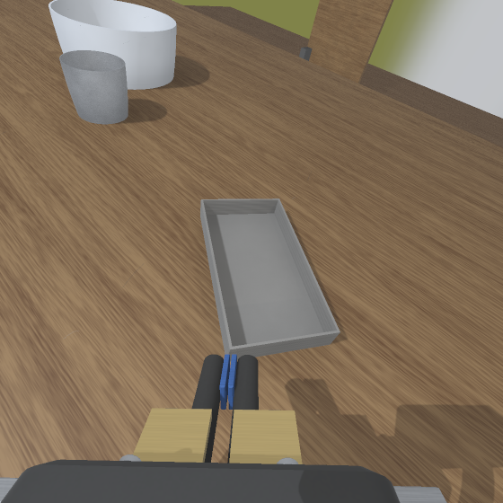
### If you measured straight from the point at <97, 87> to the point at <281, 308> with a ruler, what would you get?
0.32 metres

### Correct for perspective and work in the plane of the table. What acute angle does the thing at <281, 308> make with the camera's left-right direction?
76°

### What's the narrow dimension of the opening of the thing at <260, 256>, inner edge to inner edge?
0.07 metres

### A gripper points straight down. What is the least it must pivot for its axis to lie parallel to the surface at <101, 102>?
5°

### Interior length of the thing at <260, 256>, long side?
0.14 metres

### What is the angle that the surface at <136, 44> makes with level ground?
88°

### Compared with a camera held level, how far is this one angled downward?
47°

